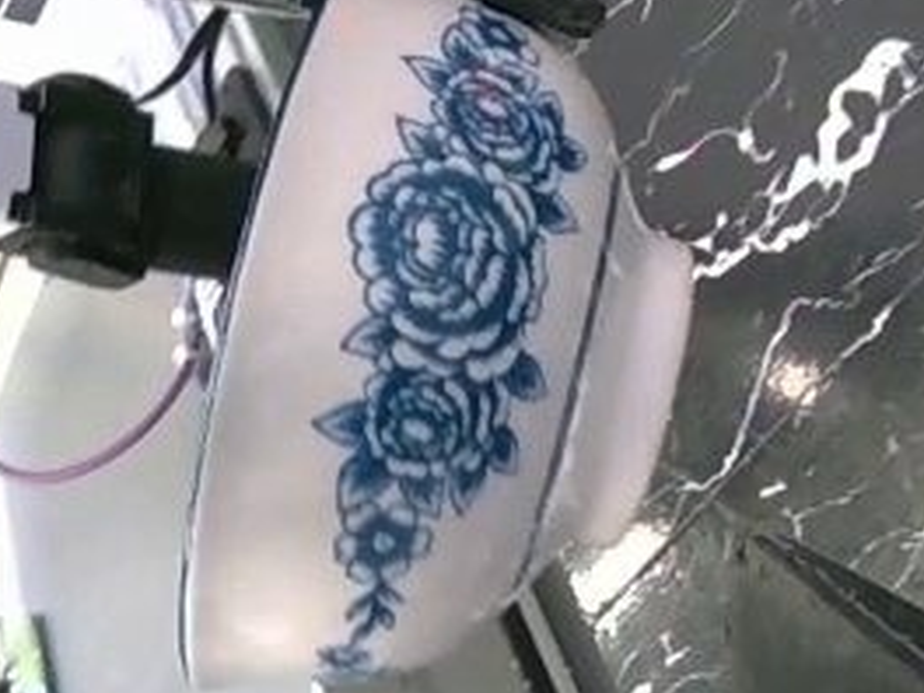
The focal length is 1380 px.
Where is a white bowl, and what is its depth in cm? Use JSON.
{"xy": [460, 313], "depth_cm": 16.4}
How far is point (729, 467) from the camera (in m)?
0.419
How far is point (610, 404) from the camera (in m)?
0.181
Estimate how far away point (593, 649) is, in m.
0.464
